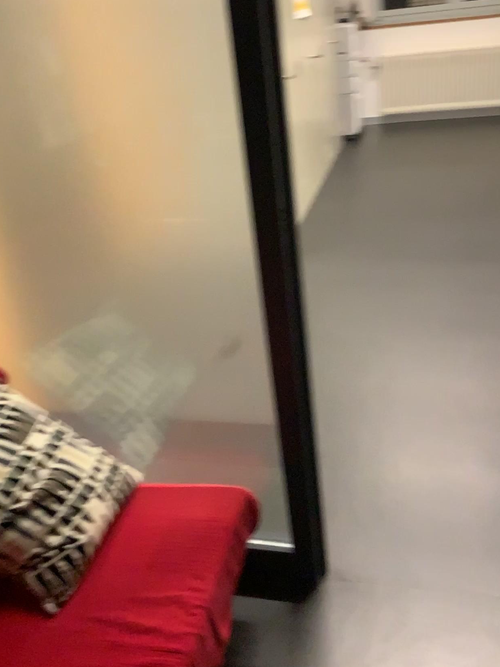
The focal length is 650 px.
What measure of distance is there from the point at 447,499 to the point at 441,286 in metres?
1.57

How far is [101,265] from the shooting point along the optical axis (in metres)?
1.55

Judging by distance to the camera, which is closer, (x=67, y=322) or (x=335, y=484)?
(x=67, y=322)

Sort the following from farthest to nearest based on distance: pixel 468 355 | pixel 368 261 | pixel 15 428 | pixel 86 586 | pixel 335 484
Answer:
pixel 368 261
pixel 468 355
pixel 335 484
pixel 15 428
pixel 86 586

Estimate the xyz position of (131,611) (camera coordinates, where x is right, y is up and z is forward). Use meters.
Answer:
(-0.24, -0.56, 1.33)

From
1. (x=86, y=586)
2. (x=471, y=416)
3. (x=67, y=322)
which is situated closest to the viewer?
(x=86, y=586)

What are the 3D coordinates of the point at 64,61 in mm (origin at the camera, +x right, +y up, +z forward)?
(-376, 552, 1320)

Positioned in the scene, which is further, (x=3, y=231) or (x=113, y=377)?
(x=113, y=377)

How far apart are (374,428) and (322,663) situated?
94cm

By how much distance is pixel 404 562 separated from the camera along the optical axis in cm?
182

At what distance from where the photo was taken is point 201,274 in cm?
148

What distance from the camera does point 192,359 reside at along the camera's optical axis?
1668 millimetres

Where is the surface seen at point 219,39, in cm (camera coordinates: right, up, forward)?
(-6, 55, 122)

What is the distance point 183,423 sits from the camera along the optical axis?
187cm

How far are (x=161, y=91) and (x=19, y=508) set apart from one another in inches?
36.1

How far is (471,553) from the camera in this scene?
5.95 ft

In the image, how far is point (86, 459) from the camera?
1.54 metres

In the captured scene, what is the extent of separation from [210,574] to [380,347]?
168cm

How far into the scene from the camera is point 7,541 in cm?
139

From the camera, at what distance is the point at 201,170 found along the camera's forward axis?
136cm

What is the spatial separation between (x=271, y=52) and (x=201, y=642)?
3.66 ft

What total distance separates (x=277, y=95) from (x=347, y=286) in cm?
232

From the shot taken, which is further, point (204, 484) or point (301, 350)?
point (204, 484)
